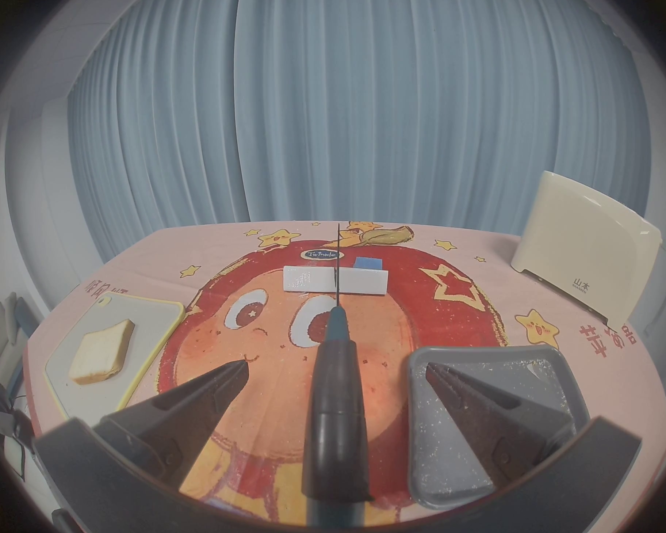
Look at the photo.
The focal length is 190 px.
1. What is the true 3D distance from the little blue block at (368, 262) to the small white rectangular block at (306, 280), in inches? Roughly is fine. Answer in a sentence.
The distance of the little blue block at (368, 262) from the small white rectangular block at (306, 280) is about 4 inches.
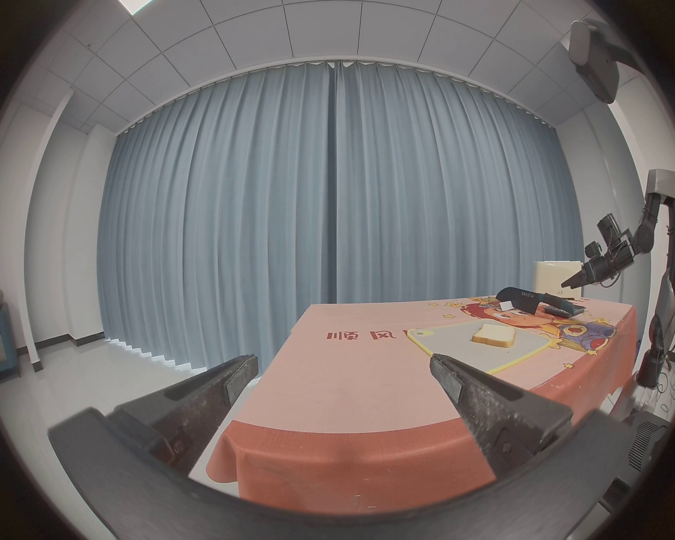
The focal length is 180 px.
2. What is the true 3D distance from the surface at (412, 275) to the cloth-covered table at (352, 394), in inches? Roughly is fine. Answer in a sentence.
The distance of the surface at (412, 275) from the cloth-covered table at (352, 394) is about 44 inches.
